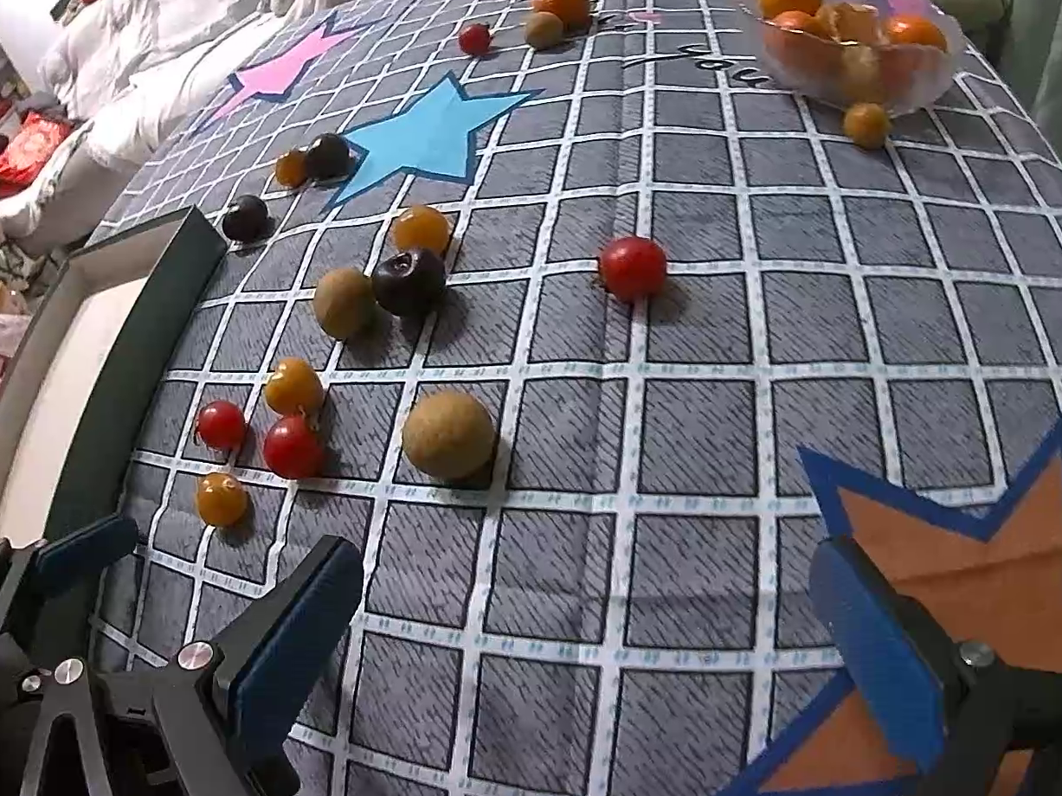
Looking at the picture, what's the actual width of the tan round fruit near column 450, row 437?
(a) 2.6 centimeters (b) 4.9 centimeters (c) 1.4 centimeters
a
